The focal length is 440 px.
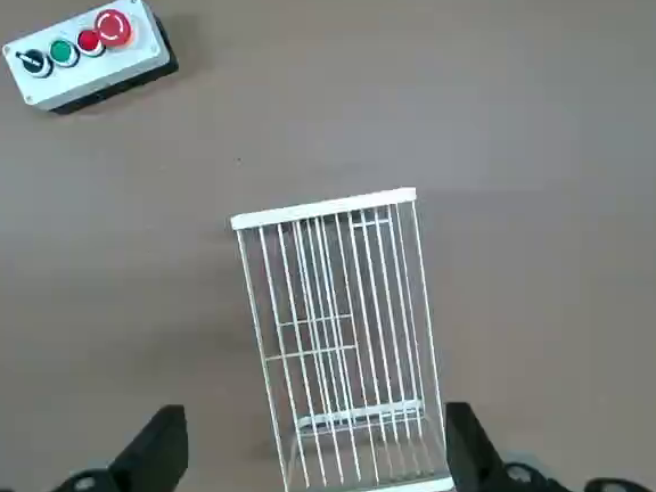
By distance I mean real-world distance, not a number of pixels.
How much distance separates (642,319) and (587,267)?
0.112m

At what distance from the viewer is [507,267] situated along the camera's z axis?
0.591m

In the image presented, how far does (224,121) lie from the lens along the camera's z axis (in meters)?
0.583

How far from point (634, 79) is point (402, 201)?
0.407 meters

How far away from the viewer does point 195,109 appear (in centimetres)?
58.3

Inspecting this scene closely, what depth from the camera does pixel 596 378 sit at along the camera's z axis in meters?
0.603

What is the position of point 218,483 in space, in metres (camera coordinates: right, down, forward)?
(-0.158, 0.343, 0.634)

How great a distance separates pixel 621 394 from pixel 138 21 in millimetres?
791

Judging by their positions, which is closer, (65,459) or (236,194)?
(236,194)

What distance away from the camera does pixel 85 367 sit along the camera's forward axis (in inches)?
24.43

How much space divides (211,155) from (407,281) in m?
0.310

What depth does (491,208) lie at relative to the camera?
23.00 inches

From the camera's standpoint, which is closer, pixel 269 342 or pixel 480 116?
pixel 480 116

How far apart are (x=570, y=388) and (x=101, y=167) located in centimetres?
71.1

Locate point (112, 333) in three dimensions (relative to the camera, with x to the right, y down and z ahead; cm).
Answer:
(-29.7, 12.0, 61.5)

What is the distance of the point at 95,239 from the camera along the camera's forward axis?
60.3 centimetres

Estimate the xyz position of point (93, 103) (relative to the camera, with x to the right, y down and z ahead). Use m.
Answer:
(-0.305, -0.186, 0.584)

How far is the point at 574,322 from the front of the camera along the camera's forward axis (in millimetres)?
596

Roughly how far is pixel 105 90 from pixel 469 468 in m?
0.617

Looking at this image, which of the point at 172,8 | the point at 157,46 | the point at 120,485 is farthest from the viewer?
the point at 172,8

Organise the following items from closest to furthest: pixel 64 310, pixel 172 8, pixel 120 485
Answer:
1. pixel 120 485
2. pixel 172 8
3. pixel 64 310

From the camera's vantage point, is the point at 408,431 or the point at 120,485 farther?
the point at 408,431

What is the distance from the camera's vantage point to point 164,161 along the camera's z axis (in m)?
0.591
